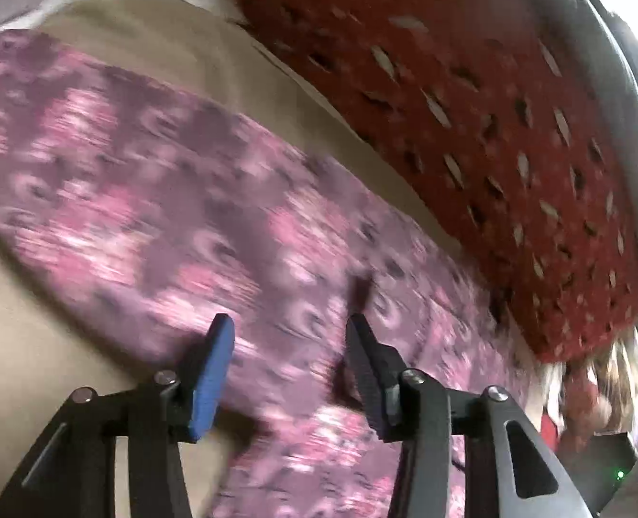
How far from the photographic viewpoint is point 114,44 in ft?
0.575

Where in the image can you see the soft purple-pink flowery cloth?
(190,199)

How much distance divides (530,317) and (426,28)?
1.680 feet

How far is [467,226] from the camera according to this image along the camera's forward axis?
391 mm

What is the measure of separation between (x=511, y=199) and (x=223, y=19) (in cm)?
44.6

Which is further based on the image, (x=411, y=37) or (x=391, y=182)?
(x=391, y=182)

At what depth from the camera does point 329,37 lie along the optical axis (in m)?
0.272

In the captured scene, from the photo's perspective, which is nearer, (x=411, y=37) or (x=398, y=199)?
(x=411, y=37)

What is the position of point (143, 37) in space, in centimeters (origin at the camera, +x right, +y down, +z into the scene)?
(-17.4, -22.7, 19.6)

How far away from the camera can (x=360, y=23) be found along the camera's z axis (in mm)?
248

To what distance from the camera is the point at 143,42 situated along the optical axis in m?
0.195

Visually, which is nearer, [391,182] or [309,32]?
[309,32]

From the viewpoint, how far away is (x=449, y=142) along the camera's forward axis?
1.038 feet

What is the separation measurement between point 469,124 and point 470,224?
150 millimetres

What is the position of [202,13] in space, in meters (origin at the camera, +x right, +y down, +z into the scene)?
(-0.137, -0.305, 0.249)

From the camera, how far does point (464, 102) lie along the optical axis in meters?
0.273

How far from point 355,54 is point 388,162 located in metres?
0.149

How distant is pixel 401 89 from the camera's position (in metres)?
0.291
